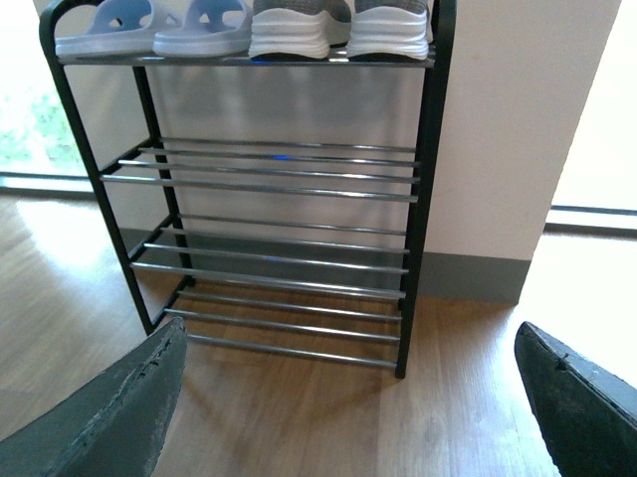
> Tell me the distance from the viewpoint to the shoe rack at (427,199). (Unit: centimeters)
53.8 centimeters
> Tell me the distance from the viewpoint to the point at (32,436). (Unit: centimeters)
6.1 centimeters
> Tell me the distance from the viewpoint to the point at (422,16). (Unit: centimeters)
40.1 centimeters
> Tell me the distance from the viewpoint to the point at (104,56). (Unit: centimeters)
51.0 centimeters
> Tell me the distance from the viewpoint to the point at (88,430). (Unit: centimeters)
6.2 centimeters
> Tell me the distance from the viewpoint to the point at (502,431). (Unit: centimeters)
63.9 centimeters
